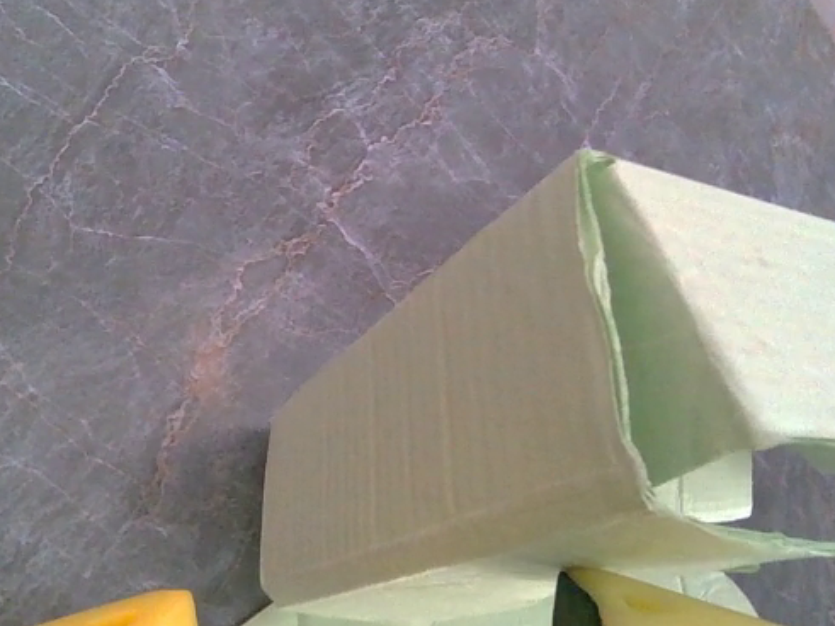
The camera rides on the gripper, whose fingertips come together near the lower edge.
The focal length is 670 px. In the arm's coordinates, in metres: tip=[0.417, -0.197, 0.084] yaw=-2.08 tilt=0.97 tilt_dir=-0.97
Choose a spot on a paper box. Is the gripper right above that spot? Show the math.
Paper box: pixel (460, 439)
Going straight down, the gripper lands at: (209, 609)
Error right in the image ≈ 0.006 m
Error up in the image ≈ 0.020 m
Image right, in the arm's axes = (cos(yaw), sin(yaw)) = (cos(-2.08), sin(-2.08)) = (-0.487, -0.873)
Image up, in the arm's axes = (-sin(yaw), cos(yaw)) = (0.873, -0.487)
Move = error right × image right + error up × image up = 0.006 × (-0.487, -0.873) + 0.020 × (0.873, -0.487) = (0.015, -0.015) m
New position = tip + move = (0.417, -0.197) + (0.015, -0.015) = (0.432, -0.212) m
Distance to move = √(0.015² + (-0.015)²) = 0.021 m
Lined up (within 0.02 m)? 0.021 ≥ 0.02, so no
